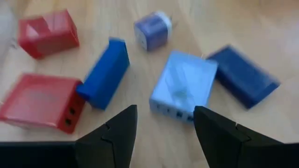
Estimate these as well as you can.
Input: I'd like to know the width of the dark blue block at pixel column 243, row 75. Use m.
Output: 0.035 meters wide.
Input: How long is it, the dark blue block at pixel column 243, row 75, in m?
Output: around 0.060 meters
Input: how far away is the purple cube at pixel column 153, row 29 from the camera in this shot
Use m.
Output: 0.159 meters.
Input: What's the camera depth reading for the light blue block at pixel column 184, row 86, in m?
Output: Maybe 0.125 meters.
